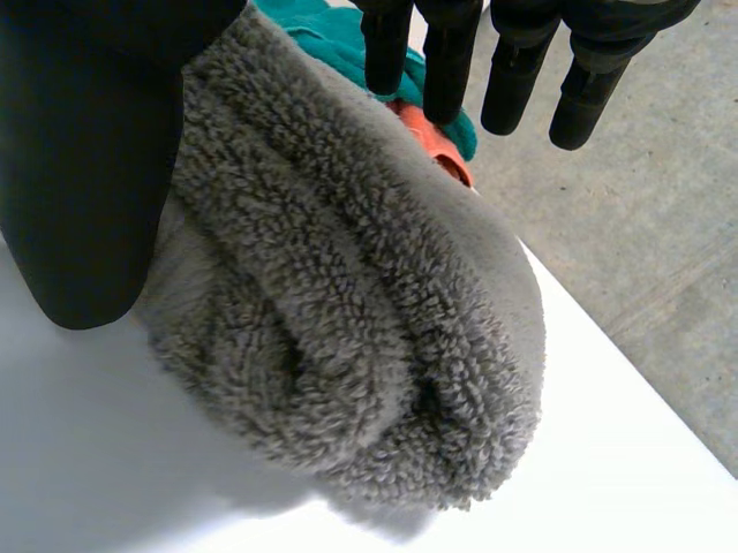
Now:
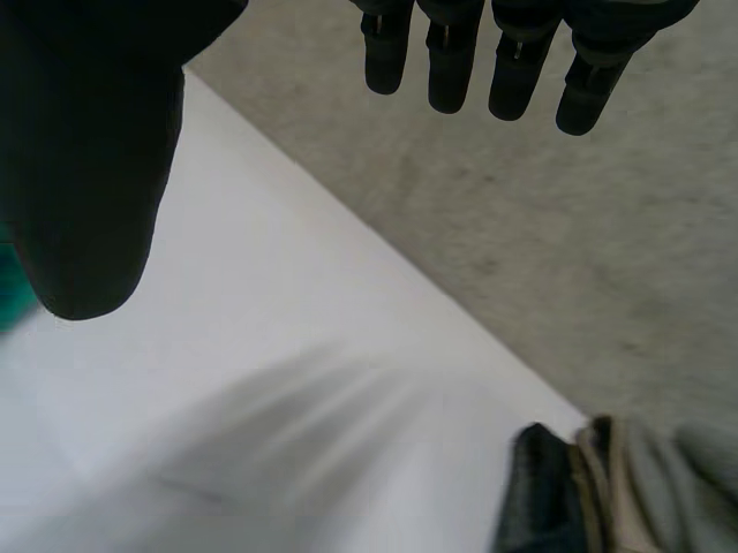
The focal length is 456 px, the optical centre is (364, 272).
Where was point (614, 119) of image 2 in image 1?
out of view
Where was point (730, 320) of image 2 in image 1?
out of view
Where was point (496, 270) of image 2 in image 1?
out of view
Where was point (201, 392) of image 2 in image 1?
out of view
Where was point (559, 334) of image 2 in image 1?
out of view
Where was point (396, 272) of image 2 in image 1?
[675, 425]
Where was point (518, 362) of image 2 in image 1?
out of view
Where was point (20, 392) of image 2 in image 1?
out of view
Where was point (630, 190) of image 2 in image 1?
out of view
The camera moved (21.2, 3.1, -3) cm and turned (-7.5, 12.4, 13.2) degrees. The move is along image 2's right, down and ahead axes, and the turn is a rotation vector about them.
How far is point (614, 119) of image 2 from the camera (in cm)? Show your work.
Same point in image 1: out of view, so can't triangulate
Estimated depth ≈ 55.3 cm
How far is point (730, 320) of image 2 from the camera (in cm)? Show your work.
Same point in image 1: out of view, so can't triangulate
Estimated depth ≈ 52.0 cm
